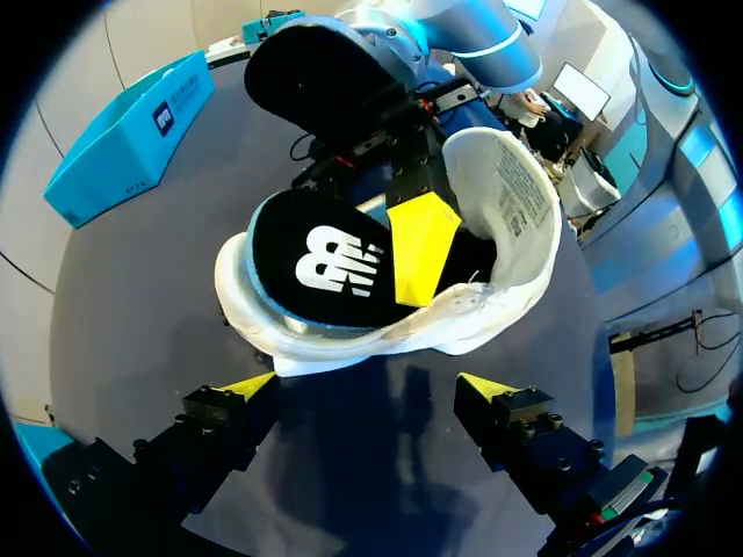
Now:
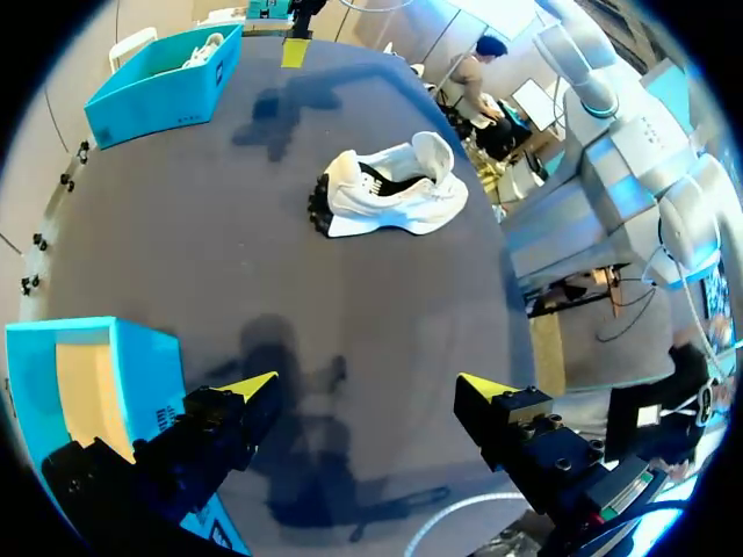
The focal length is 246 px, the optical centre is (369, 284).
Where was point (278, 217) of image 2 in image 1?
[217, 347]
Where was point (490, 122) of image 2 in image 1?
[539, 119]
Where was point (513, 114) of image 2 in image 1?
[559, 106]
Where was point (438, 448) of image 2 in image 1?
out of view
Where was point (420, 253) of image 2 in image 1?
hidden
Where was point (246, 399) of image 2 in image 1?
on the gripper
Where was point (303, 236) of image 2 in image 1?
hidden
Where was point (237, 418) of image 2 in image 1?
on the gripper
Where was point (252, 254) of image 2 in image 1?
hidden
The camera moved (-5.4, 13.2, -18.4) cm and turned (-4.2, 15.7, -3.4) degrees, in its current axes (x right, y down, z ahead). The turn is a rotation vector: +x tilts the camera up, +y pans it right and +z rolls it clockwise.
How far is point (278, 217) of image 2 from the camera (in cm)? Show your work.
Same point in image 1: (217, 347)
Lens distortion: too large to triangulate
Estimated depth: about 33.1 cm
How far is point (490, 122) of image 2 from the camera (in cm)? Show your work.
Same point in image 1: (539, 119)
Lens distortion: too large to triangulate
Estimated depth: about 161.2 cm
